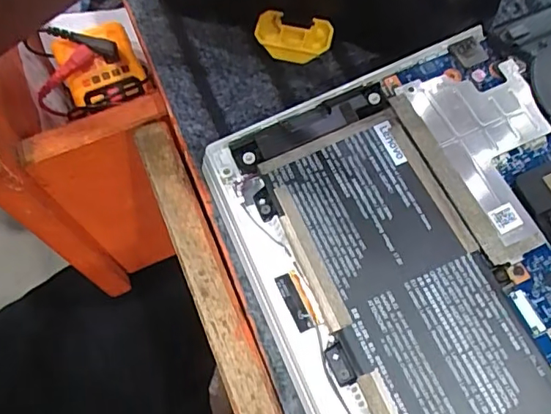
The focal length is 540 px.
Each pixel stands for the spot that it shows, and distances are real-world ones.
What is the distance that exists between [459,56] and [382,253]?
0.354 ft

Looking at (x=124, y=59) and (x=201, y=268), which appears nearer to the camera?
(x=201, y=268)

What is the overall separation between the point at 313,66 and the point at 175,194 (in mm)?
93

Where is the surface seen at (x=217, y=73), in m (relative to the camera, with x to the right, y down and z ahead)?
(-0.029, -0.067, 0.275)

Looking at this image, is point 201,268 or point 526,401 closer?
point 526,401

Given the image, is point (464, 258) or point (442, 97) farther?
point (442, 97)

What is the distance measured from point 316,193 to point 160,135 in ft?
0.30

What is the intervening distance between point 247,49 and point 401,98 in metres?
0.09

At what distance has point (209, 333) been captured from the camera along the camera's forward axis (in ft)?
0.75

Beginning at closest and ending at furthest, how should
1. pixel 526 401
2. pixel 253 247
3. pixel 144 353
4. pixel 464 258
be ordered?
pixel 526 401
pixel 464 258
pixel 253 247
pixel 144 353

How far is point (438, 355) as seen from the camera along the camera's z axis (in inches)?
7.51

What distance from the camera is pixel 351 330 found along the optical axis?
0.20m

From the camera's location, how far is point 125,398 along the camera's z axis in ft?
1.58

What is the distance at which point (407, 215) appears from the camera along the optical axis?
0.703ft

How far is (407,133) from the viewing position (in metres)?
0.23

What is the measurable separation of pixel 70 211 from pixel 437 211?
230 mm

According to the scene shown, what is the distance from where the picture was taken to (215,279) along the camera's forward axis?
0.773 feet

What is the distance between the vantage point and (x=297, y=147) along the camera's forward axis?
23.1 cm

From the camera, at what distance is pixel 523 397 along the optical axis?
0.598ft

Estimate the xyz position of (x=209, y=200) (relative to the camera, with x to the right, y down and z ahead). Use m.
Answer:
(-0.030, -0.003, 0.250)

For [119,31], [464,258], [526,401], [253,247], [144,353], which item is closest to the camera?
[526,401]

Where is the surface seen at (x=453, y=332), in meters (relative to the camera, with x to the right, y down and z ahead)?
(0.065, 0.046, 0.194)

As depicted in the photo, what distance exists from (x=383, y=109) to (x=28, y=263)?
1.03 metres
